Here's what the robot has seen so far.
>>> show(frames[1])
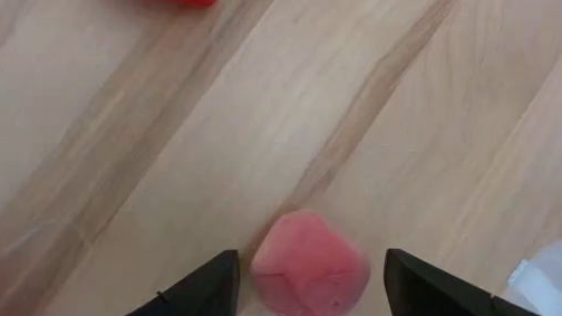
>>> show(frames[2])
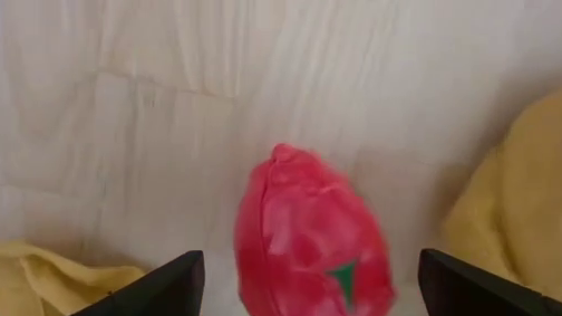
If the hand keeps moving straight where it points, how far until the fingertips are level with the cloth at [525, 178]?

14 mm.

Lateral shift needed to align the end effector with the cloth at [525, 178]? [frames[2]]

Right: 70 mm.

